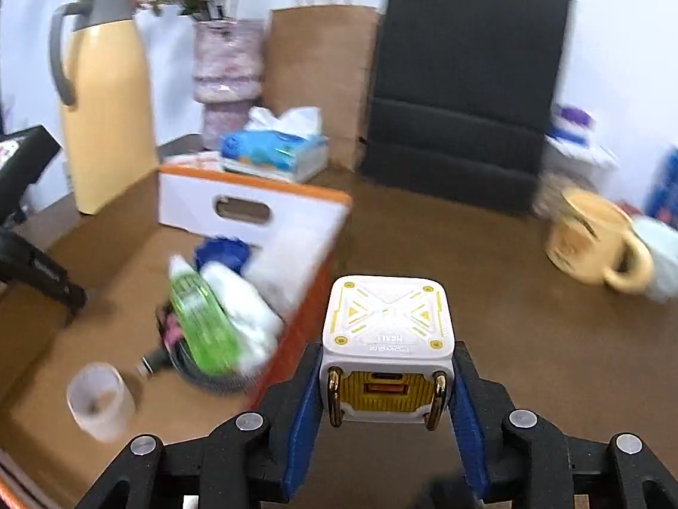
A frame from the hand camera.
To fit around the white cube charger, the fingers should spread four centimetres.
The distance between the lens and the bench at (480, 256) is forty centimetres.
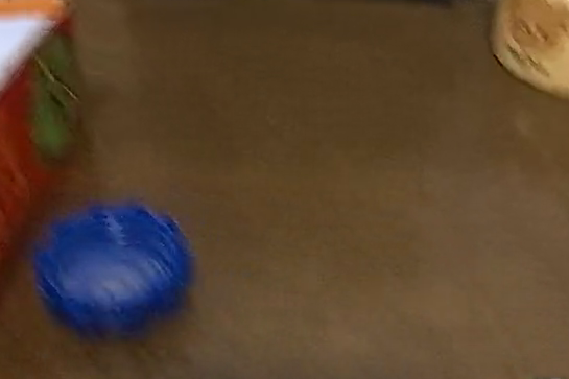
To fit around the blue round lid, the fingers should spread five centimetres.
The distance between the lens and the blue round lid is twenty-two centimetres.
